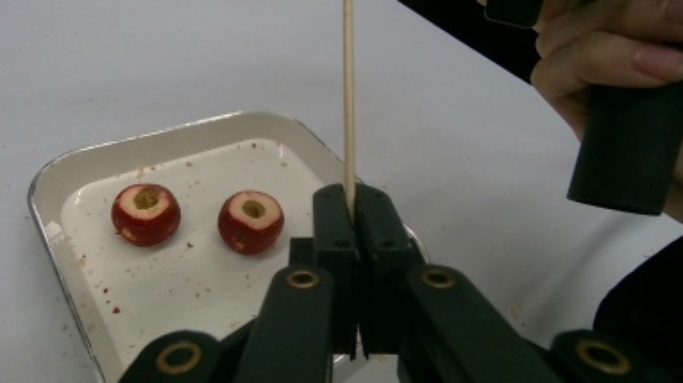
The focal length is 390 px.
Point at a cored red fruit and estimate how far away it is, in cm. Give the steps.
Location: (145, 213)
Edges: (145, 185), (145, 246)
Span in pixels = 246 - 185 = 61 px
Actual span: about 2.8 cm
Distance = focal length * actual span / span in pixels = 390 * 2.8 / 61 = 17.9 cm
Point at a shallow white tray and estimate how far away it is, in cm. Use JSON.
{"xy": [145, 292], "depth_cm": 16.2}
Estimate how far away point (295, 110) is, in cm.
29.1
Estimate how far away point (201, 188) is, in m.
0.210
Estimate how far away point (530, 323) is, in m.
0.202
